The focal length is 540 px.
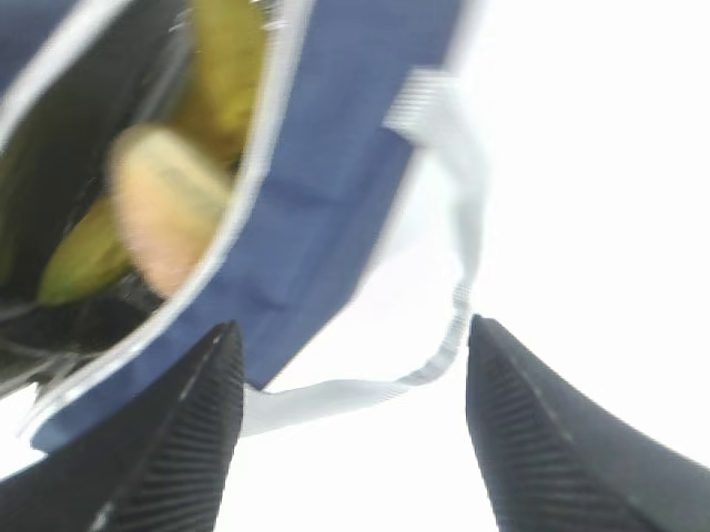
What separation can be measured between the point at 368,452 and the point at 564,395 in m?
0.258

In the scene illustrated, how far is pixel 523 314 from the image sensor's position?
0.308 meters

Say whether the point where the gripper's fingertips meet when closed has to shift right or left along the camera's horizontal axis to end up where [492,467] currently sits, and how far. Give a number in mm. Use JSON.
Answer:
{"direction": "right", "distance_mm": 26}

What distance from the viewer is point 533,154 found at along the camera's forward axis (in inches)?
12.56

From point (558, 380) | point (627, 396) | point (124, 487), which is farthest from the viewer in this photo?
point (627, 396)

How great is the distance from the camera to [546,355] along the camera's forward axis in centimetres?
30.1

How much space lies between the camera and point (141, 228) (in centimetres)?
21.8

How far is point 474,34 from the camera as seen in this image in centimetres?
34.1

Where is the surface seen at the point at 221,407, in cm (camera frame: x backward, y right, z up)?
(-10.2, -2.6, -3.0)

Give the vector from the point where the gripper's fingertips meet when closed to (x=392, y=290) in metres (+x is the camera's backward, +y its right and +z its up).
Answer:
(-0.212, 0.022, -0.002)

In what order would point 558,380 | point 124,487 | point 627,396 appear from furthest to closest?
1. point 627,396
2. point 558,380
3. point 124,487

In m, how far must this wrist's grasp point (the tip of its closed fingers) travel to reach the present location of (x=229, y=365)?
0.028

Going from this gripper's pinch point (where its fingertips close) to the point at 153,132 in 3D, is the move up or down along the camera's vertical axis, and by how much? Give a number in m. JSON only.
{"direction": "up", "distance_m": 0.072}

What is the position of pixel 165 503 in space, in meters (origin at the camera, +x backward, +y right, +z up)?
(-0.075, -0.026, -0.035)

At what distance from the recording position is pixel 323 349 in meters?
0.342

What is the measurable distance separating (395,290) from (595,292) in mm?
112

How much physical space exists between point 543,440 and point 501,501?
0.026 metres

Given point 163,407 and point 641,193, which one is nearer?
point 163,407

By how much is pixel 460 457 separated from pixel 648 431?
98 mm

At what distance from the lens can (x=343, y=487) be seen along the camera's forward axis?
1.071 feet

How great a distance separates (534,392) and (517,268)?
0.768 feet

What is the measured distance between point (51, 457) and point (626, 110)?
0.319 meters

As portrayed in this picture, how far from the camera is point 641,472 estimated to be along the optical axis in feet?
0.218

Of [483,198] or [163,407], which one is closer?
[163,407]

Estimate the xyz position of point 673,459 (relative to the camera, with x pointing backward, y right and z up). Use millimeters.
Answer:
(-70, 40, -27)

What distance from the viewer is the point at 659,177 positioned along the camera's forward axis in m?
0.297

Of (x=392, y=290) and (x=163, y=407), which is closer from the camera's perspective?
(x=163, y=407)
